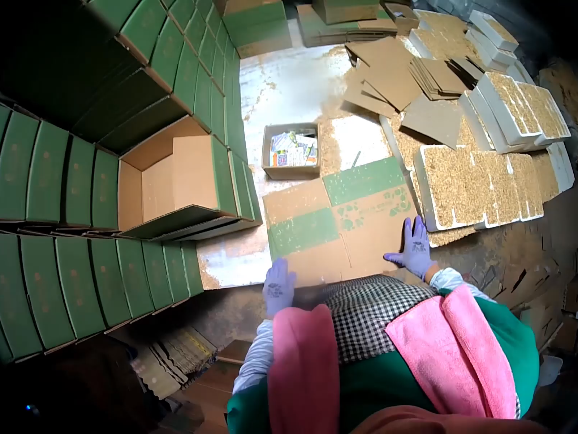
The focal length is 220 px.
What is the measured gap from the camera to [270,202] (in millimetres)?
662

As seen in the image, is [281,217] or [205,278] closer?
[281,217]

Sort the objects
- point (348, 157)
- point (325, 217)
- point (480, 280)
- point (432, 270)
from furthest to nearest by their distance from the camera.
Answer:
1. point (480, 280)
2. point (348, 157)
3. point (325, 217)
4. point (432, 270)

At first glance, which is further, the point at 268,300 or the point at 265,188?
the point at 265,188

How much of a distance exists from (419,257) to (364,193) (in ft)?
0.797

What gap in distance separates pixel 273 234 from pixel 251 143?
35.1 cm

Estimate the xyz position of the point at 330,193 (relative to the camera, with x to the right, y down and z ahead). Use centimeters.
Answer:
(12.1, -6.9, 63.2)

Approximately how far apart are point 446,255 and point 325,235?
1218 millimetres

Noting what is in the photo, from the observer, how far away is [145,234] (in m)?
0.479

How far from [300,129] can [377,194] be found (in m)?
0.303

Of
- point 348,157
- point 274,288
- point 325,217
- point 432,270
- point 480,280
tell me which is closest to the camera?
point 432,270

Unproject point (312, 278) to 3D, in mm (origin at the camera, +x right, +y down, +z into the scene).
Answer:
(68, 178, 622)

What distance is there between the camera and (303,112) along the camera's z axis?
2.507 feet

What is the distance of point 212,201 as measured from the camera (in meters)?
0.444

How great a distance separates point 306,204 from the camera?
2.102 ft

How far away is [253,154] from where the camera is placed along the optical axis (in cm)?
76.2

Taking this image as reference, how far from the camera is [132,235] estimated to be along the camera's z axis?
49.9 cm

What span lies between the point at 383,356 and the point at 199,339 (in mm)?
1636

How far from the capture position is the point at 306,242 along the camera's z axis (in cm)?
62.9

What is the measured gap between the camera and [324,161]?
0.706 meters

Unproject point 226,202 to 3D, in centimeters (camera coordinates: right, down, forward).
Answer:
(-14.1, -3.2, 48.6)

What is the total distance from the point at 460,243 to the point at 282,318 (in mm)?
1595

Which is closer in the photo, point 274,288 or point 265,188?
point 274,288
